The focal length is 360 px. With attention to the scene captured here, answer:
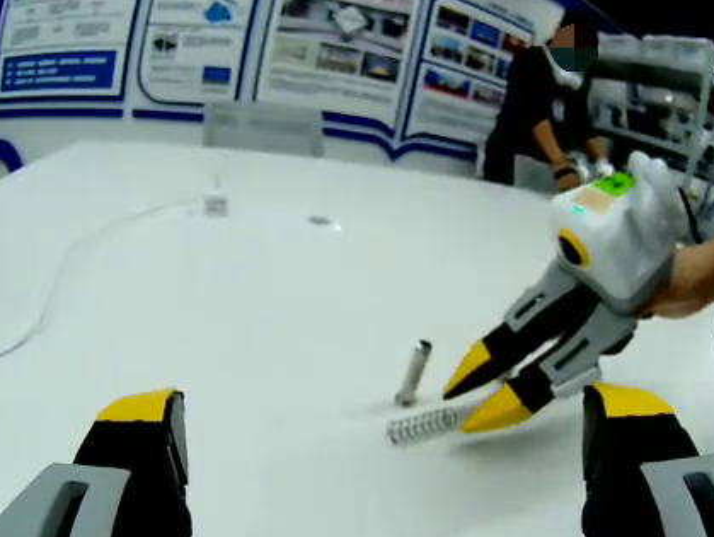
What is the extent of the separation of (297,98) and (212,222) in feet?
5.860

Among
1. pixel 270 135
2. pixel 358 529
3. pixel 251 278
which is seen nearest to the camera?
pixel 358 529

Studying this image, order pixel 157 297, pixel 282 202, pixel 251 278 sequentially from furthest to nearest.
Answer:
pixel 282 202, pixel 251 278, pixel 157 297

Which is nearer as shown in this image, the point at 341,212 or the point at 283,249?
the point at 283,249

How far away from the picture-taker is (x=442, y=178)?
1.174 metres

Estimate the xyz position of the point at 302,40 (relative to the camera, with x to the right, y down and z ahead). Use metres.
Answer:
(-0.347, -1.342, 1.824)

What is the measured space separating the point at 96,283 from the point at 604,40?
3.123 m

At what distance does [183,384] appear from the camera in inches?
9.27

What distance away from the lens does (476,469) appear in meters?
0.211

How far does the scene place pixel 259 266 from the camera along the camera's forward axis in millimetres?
417

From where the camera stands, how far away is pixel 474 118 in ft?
7.756

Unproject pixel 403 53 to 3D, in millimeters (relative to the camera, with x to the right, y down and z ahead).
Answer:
(285, -1371, 2013)

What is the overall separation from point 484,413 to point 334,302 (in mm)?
208

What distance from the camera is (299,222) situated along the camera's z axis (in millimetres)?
567

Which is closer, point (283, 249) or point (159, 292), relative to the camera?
point (159, 292)

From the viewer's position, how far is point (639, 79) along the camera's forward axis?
1842mm

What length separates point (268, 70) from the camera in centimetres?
186.5

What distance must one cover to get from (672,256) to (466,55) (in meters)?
2.512

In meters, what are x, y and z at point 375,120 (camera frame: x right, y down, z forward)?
(0.116, -0.957, 2.200)

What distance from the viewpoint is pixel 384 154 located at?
233.5 cm

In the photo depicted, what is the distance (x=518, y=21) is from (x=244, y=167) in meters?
2.517

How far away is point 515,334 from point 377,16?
228.6 cm

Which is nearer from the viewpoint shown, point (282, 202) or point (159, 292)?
point (159, 292)
